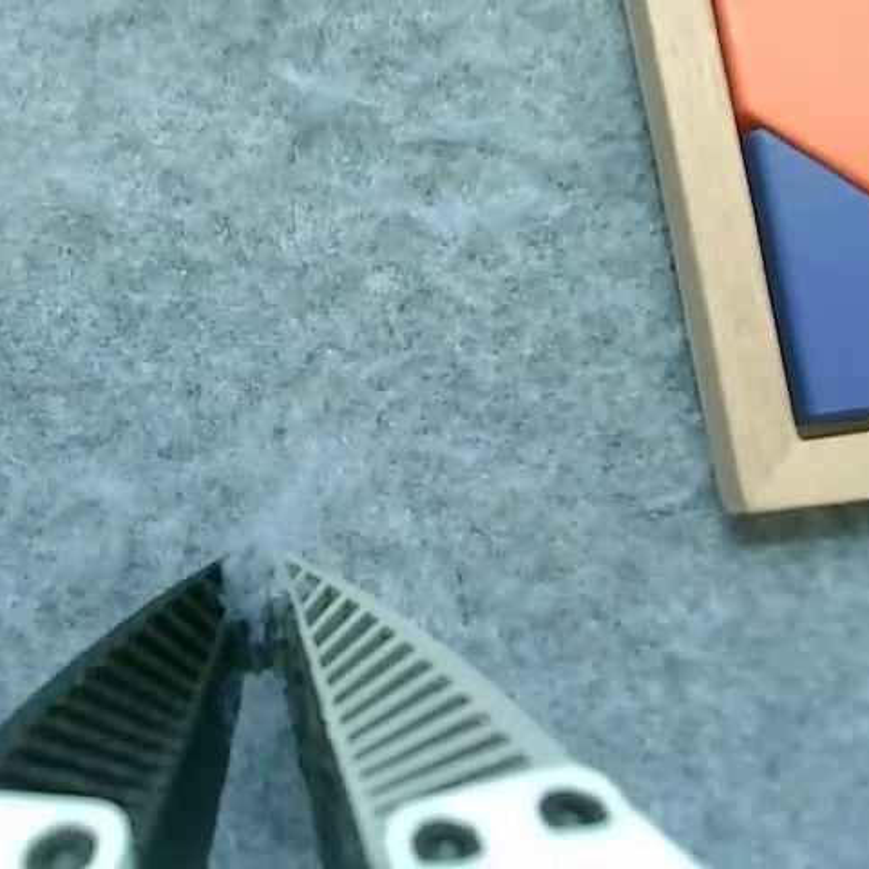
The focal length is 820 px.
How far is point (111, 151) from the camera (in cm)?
14.5
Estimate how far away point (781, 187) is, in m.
0.13
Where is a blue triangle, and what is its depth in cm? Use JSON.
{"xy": [826, 234], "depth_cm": 12.5}
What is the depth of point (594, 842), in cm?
6.9
